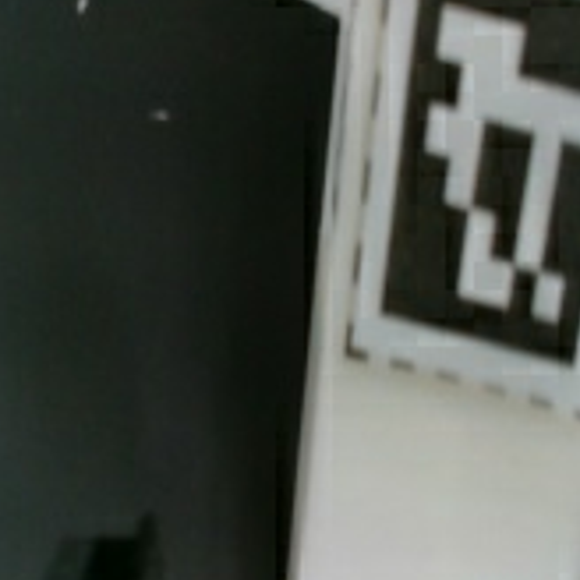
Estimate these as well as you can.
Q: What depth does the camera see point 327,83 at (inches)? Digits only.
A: 3.2
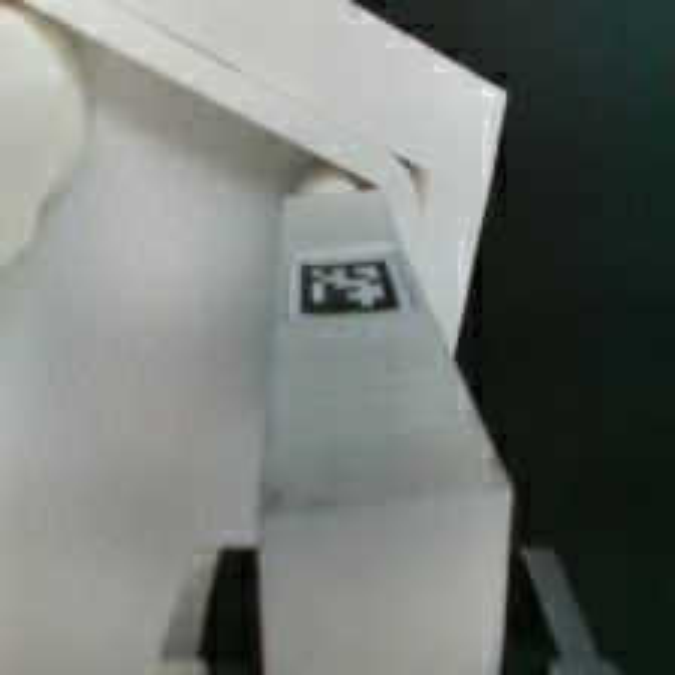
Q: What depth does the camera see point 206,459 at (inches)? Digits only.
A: 7.6
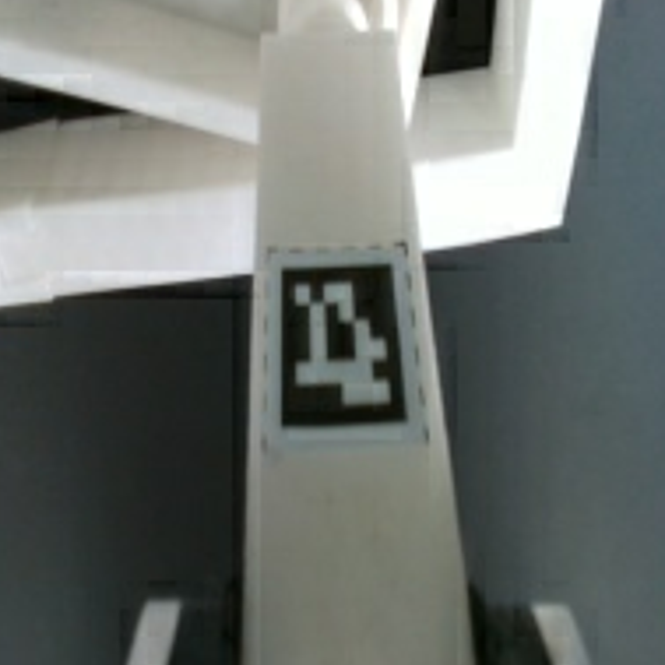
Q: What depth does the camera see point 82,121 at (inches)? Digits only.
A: 7.6
